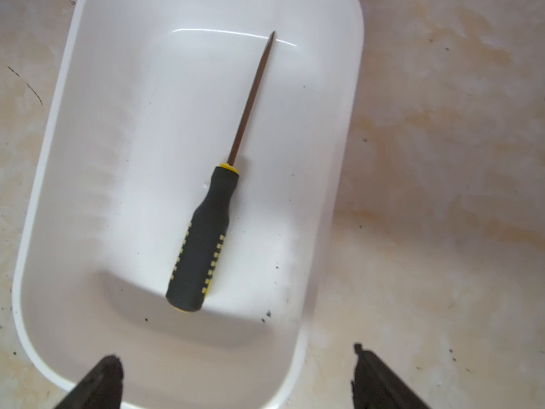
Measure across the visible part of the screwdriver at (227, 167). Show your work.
Real span ≈ 18.6 cm
Edges: (180, 310), (273, 32)
Apparent span = √((273 − 180)² + (310 − 32)²) = 293 px
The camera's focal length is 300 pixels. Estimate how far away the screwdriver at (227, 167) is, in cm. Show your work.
Depth = focal length × real span / apparent span = 300 × 18.6 / 293 = 19.0 cm
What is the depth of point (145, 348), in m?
0.206
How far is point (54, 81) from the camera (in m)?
0.253
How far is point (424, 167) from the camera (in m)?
0.199
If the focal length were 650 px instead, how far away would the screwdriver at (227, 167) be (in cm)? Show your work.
Depth = focal length × real span / apparent span = 650 × 18.6 / 293 = 41.3 cm
